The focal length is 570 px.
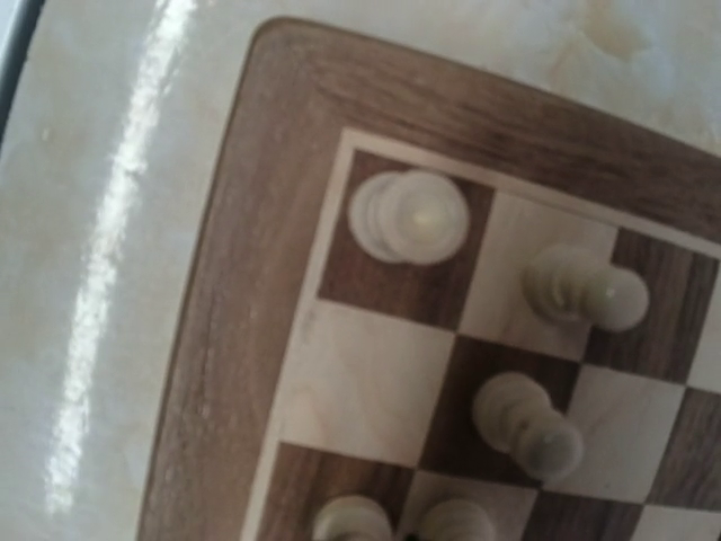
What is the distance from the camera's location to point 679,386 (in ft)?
0.41

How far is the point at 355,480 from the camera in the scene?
4.64 inches

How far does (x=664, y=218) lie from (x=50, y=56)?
15.0cm

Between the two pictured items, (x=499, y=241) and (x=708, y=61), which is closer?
(x=499, y=241)

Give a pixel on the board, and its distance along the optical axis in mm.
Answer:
(225, 327), 112 mm

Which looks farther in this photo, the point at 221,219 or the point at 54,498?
the point at 54,498

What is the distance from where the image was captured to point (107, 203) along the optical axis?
0.13 m

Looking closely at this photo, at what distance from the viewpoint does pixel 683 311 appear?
0.399 ft

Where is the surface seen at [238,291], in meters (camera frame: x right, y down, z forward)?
(-0.023, 0.004, 0.112)

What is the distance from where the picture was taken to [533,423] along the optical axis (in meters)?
0.10

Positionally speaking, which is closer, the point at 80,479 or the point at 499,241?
the point at 499,241

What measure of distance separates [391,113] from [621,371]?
76 mm

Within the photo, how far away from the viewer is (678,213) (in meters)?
0.12

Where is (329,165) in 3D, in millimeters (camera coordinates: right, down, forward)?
(-5, -21, 111)

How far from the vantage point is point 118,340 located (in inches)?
5.29

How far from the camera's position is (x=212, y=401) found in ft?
0.37

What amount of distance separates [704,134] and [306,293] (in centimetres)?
12.1

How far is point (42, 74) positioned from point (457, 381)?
0.12 m
